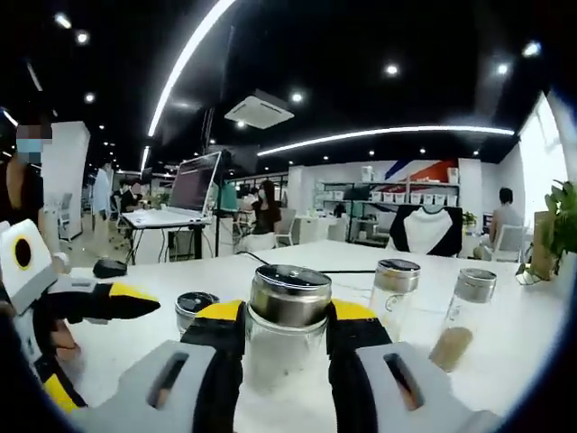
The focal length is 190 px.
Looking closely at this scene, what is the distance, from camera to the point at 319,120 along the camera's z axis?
3.737 m

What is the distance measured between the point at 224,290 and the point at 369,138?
5.201 meters

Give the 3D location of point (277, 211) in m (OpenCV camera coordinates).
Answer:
(-0.117, -0.060, 2.384)

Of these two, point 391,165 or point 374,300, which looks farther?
point 391,165

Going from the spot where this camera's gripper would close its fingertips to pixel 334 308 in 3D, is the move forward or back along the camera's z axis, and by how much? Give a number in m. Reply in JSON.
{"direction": "back", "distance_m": 0.035}

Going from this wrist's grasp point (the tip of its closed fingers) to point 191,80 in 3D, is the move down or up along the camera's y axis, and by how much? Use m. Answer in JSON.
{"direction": "up", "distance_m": 0.635}

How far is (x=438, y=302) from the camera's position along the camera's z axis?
275 millimetres

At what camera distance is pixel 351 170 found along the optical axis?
5.438 m

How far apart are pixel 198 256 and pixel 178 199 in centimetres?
26.2

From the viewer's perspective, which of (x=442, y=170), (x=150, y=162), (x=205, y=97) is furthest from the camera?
(x=150, y=162)

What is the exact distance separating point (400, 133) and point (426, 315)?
16.116 feet

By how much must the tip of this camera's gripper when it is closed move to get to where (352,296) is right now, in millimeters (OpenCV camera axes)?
(129, 113, 232)

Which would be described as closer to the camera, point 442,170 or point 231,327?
point 231,327

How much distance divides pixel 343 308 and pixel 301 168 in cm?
602.5

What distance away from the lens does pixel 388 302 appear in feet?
0.544

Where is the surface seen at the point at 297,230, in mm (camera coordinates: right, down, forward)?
(203, 274, 3686)

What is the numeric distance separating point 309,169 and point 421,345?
242.83 inches

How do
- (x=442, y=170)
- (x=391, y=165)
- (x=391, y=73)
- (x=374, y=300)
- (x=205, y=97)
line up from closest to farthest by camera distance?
(x=374, y=300) → (x=205, y=97) → (x=391, y=73) → (x=442, y=170) → (x=391, y=165)

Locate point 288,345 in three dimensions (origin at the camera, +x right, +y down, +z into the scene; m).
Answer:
(0.001, 0.066, 0.082)

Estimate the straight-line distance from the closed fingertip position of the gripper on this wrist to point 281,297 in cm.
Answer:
4.9

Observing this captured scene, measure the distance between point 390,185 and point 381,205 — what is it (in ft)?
1.974

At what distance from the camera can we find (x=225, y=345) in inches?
2.40

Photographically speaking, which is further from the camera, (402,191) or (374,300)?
(402,191)

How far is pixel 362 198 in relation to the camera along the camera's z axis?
3.499m

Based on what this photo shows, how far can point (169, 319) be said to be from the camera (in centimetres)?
21.8

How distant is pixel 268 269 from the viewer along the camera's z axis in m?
0.104

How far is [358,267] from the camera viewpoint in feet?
1.873
